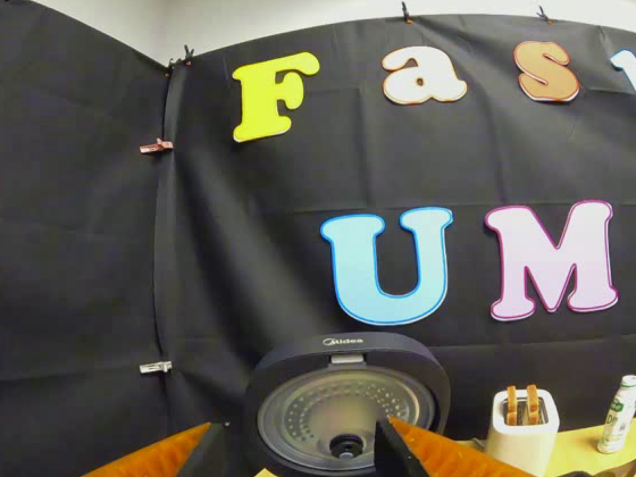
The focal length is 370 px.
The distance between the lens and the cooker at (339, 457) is 15 in.
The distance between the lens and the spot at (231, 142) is 42 in.
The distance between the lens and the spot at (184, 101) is 46 in.
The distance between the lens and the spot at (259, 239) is 40 in.
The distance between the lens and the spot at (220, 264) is 40 in.
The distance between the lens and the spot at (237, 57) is 44 in.
